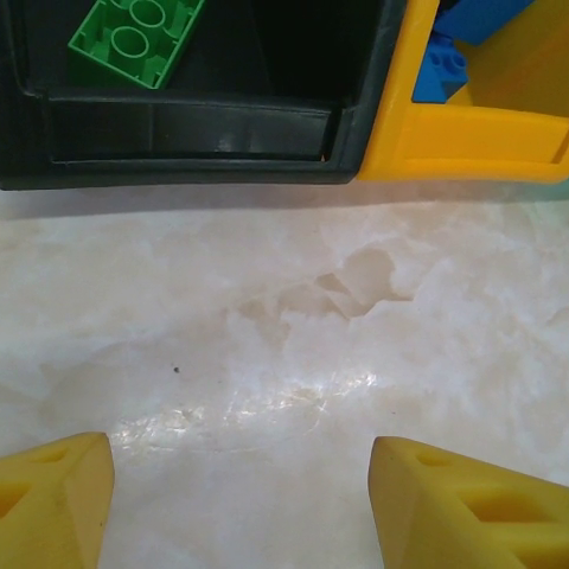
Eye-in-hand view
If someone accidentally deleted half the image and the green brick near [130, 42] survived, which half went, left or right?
right

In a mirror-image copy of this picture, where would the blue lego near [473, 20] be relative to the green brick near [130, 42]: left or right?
left

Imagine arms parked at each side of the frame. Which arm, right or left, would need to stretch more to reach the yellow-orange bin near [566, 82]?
left

